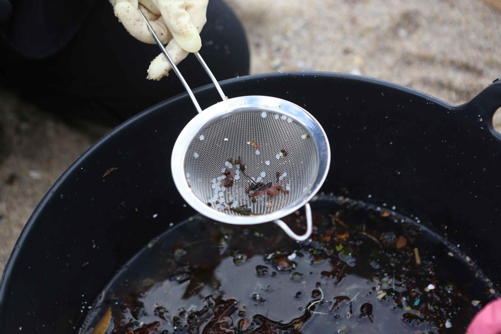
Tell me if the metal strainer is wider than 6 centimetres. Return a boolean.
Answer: True
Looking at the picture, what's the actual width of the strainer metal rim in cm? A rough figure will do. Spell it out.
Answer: Eleven centimetres
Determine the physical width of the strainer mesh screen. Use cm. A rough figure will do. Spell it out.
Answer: Ten centimetres
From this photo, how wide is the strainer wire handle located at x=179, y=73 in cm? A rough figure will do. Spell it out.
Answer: Two centimetres
